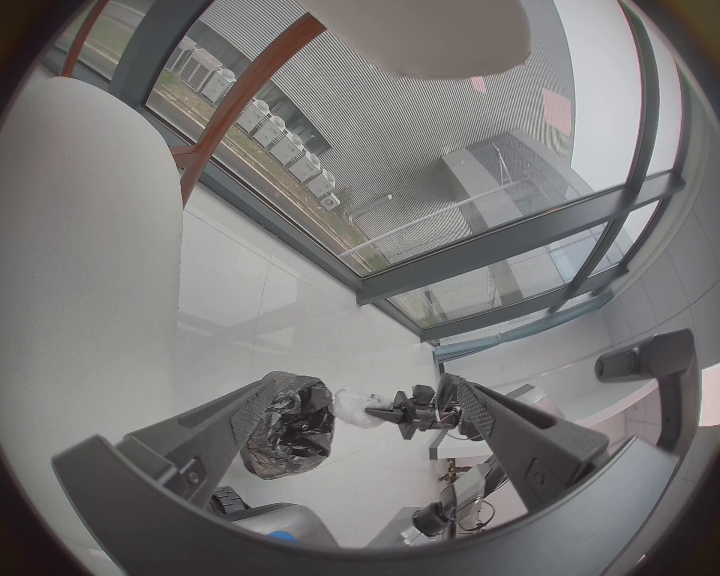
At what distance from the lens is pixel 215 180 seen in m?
0.537

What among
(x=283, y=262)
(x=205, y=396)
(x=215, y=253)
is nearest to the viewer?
(x=205, y=396)

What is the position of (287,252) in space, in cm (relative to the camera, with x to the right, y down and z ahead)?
(-33.6, -16.9, 85.6)

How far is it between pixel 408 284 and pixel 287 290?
0.659 m

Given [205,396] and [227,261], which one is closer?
[205,396]

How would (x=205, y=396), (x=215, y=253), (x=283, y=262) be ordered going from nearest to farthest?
(x=205, y=396)
(x=215, y=253)
(x=283, y=262)

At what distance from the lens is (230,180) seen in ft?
1.949

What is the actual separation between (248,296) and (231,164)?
0.527m

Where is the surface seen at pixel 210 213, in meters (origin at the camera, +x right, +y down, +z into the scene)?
(-0.523, -0.267, 0.549)

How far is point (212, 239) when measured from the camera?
540mm

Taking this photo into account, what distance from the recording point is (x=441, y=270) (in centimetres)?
99.7

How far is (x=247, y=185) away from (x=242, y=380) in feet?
2.365

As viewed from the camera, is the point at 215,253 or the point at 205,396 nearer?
the point at 205,396

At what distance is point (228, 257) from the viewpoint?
584 mm

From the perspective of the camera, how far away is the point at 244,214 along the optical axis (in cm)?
68.9

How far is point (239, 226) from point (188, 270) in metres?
0.282

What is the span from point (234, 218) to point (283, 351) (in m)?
0.546

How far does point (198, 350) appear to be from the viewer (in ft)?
1.373

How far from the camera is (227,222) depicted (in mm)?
609

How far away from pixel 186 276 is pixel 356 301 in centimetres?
95.0

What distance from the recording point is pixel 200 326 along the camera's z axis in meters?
0.443

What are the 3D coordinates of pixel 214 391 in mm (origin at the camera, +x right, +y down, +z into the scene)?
(-401, 281, 418)

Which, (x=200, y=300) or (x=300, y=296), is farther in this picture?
(x=300, y=296)
